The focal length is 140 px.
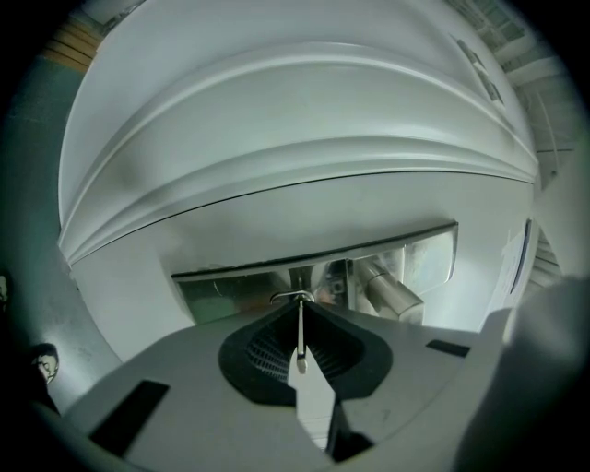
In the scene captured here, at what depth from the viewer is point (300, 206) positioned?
103 mm

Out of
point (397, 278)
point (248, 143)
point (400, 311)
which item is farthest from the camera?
point (397, 278)

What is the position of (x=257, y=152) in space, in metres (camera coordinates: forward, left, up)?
(0.091, 0.029, 0.059)

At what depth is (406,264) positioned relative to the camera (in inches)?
4.14

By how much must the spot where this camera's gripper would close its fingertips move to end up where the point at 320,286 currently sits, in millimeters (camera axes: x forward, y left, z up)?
(-2, -10, 11)

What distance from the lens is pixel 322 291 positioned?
0.109m

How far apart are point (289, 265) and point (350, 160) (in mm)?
94

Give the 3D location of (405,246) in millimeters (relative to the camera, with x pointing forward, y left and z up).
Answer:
(102, -92, -11)

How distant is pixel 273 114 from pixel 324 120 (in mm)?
36

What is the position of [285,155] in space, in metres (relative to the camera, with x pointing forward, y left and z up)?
(0.093, 0.009, 0.057)

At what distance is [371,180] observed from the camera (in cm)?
10.0

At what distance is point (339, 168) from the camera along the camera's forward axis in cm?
9.7

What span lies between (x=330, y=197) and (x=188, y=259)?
0.136m

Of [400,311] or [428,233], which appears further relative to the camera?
[428,233]

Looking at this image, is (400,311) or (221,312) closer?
(400,311)

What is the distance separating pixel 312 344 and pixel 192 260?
0.125 meters

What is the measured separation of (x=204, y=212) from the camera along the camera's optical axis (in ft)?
0.332

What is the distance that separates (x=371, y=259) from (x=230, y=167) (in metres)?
0.130

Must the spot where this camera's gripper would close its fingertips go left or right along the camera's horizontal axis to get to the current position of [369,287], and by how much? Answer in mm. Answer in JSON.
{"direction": "right", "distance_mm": 51}

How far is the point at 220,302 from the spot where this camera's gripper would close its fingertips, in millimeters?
79

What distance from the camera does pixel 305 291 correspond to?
109mm

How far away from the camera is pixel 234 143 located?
0.086m

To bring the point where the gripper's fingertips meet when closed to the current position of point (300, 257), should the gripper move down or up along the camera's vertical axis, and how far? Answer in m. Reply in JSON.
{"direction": "up", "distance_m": 0.035}

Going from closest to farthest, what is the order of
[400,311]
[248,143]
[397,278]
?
[400,311], [248,143], [397,278]

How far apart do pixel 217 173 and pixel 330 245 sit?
10.6 cm

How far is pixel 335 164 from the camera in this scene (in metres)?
0.096
